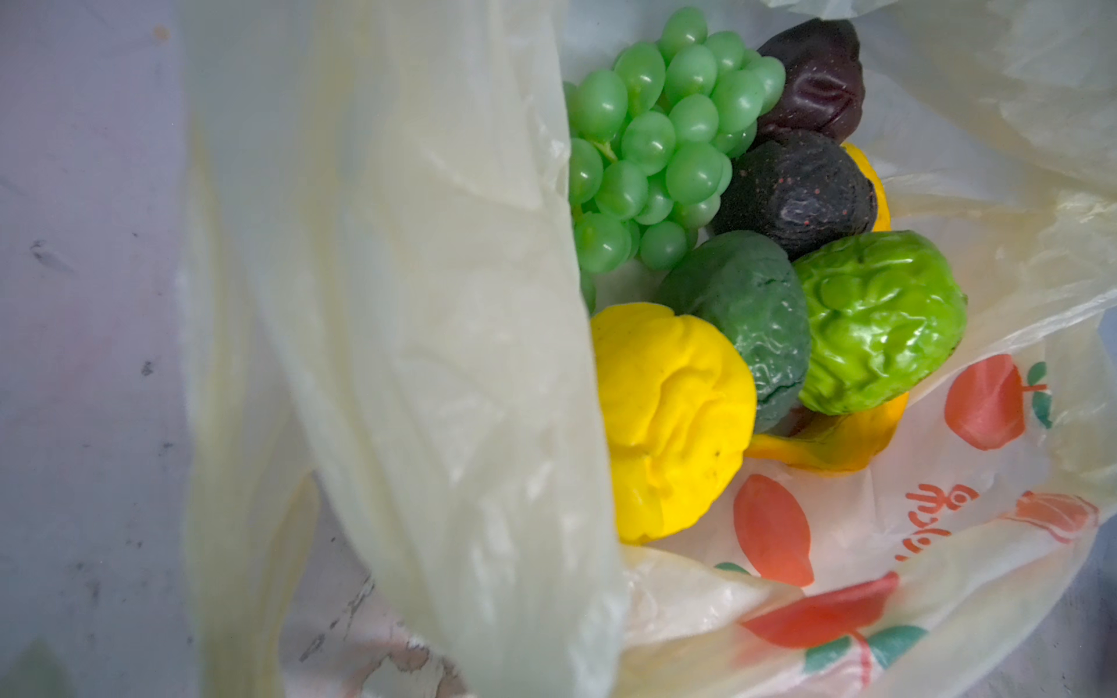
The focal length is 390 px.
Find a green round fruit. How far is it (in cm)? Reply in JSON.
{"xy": [735, 282], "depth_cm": 13.2}
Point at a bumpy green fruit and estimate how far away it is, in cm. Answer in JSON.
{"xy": [886, 299], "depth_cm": 13.5}
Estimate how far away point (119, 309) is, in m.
0.107
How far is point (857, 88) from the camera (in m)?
0.169
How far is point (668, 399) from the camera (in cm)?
9.6
